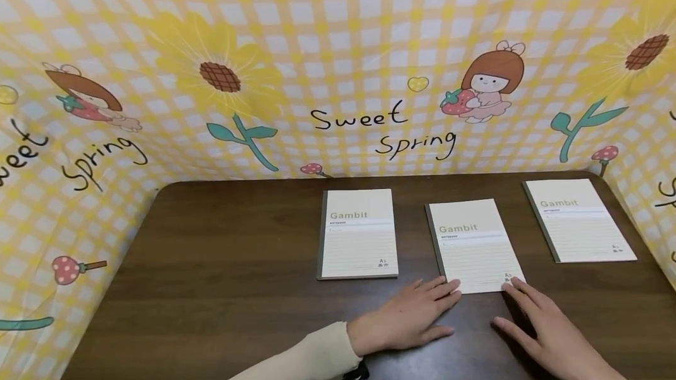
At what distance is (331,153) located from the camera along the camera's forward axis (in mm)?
617

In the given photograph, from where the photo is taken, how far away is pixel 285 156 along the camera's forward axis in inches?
25.56

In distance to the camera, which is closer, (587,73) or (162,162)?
(587,73)

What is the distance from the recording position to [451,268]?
1.780 ft

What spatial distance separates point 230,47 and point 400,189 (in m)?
0.417

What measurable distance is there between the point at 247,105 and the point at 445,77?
320mm

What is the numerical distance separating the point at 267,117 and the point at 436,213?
38.0 cm

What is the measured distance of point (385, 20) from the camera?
38.3cm

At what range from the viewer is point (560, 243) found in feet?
1.772

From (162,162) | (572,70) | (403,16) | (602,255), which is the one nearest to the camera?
(403,16)

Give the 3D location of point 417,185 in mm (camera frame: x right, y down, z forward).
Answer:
(178, -11, 674)

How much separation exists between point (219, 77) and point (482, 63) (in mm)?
391

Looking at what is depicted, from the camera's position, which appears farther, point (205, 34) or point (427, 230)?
point (427, 230)

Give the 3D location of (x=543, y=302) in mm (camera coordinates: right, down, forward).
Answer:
(312, 190, 435)

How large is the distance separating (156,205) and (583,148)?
3.054 ft

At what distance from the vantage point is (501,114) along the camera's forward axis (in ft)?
1.713

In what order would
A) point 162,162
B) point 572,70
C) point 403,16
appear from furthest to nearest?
point 162,162 > point 572,70 > point 403,16

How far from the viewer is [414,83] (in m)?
0.463

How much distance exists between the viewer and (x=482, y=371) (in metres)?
0.437

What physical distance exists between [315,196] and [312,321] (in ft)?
0.946

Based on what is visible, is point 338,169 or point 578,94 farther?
point 338,169

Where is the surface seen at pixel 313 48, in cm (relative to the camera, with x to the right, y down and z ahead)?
(-3.1, -20.0, 40.7)

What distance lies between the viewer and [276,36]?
1.302 ft
